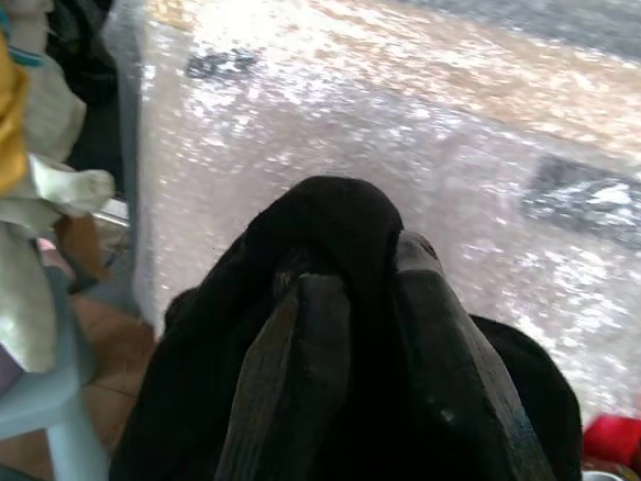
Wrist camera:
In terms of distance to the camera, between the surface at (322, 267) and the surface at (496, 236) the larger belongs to the surface at (496, 236).
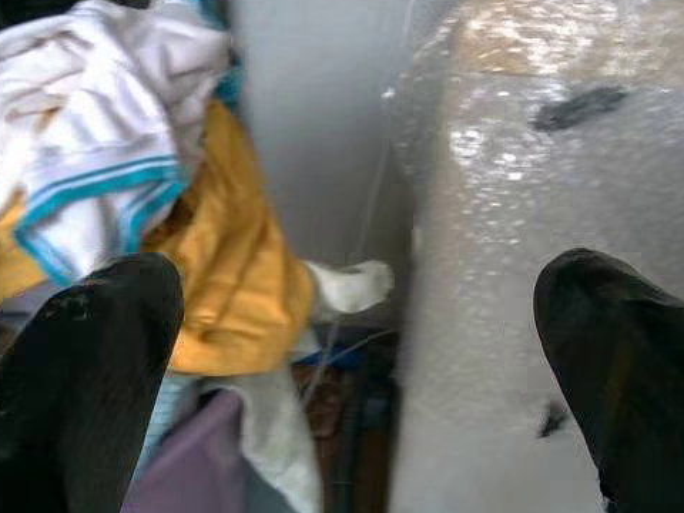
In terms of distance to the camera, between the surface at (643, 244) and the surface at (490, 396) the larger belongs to the surface at (490, 396).
